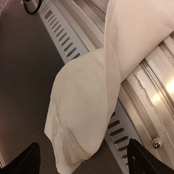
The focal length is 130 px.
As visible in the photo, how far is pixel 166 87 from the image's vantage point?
0.109 m

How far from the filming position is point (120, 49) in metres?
0.108

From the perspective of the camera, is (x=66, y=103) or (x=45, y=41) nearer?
(x=66, y=103)

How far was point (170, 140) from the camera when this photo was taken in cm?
10.3

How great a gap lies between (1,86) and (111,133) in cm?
29.7

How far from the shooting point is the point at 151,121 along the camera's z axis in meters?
0.115

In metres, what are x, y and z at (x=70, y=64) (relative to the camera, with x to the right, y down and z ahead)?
(-0.017, -0.024, 0.129)

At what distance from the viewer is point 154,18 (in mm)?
90

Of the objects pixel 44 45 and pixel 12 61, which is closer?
pixel 44 45

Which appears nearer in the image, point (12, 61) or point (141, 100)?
point (141, 100)

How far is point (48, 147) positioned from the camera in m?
0.186

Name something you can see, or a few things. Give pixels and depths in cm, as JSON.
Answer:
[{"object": "slotted panel", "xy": [120, 127], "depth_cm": 13.1}]

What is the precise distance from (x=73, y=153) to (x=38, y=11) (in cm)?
26.0

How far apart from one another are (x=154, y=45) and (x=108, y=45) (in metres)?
0.050

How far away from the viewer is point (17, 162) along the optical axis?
6.1 cm

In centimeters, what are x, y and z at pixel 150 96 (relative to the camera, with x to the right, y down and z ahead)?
(6.6, 1.0, 11.8)

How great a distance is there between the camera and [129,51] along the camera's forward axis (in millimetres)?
108
